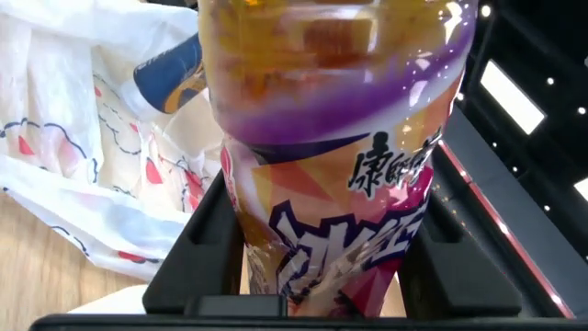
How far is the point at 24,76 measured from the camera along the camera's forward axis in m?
0.207

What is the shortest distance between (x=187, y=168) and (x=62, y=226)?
19.7 centimetres

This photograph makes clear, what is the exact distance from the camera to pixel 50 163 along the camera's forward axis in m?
0.197

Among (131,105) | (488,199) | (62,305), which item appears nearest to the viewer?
(62,305)

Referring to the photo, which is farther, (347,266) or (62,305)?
(62,305)

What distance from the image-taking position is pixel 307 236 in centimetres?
7.5

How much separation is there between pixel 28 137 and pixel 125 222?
80 millimetres

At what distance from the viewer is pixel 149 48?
1.062 ft

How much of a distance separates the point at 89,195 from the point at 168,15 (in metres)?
0.211

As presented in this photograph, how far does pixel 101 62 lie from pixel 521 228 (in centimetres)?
246.7

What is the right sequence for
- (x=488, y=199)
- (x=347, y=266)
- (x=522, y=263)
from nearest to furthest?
(x=347, y=266) < (x=522, y=263) < (x=488, y=199)

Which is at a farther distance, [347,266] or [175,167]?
[175,167]

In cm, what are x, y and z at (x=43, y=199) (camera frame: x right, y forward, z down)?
(-14.1, 16.7, 2.0)

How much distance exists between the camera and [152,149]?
1.044 feet

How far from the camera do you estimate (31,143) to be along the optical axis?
19.2cm

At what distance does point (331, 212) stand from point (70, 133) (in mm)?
238

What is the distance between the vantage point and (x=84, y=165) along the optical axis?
0.728ft

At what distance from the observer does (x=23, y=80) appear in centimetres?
20.6

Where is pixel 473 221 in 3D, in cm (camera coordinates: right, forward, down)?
(121.6, 201.0, 38.9)

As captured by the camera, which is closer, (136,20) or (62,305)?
(62,305)

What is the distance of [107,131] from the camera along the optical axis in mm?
271

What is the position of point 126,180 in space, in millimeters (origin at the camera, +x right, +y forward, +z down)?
(-145, 259, 15)

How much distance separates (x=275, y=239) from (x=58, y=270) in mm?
166
